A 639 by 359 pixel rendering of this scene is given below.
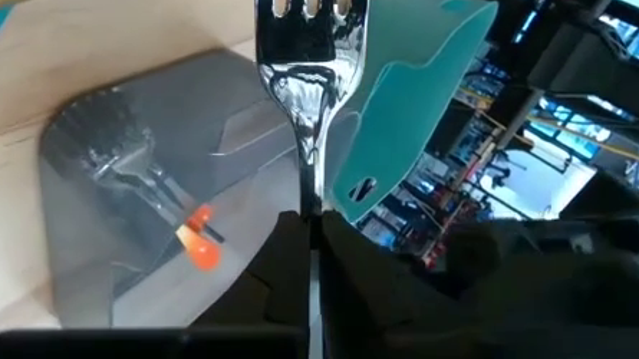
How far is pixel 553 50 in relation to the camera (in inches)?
17.75

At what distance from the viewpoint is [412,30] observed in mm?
328

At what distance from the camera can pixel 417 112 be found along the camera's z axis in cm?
49.5

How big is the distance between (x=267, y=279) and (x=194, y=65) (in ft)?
0.63

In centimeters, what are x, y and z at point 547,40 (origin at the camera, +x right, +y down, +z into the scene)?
(21.3, -13.1, 45.3)

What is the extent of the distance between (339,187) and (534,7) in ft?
0.85

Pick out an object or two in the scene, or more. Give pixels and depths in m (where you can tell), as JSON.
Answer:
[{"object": "orange-handled fork", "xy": [185, 230]}, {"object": "silver fork", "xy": [310, 38], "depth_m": 0.101}]

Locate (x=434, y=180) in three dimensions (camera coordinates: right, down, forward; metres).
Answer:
(0.910, -0.001, 3.874)

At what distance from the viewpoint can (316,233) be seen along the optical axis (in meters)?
0.10

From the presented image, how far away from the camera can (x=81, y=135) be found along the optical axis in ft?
0.63

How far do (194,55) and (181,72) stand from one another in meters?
0.01

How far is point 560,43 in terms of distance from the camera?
0.45 metres

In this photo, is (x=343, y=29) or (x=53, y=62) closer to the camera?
(x=343, y=29)

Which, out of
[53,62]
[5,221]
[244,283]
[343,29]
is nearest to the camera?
[244,283]

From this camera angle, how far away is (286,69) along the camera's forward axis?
0.10 metres

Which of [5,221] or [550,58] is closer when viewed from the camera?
[5,221]

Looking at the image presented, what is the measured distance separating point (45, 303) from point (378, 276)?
9.94 inches

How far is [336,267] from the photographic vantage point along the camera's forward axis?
0.09 meters
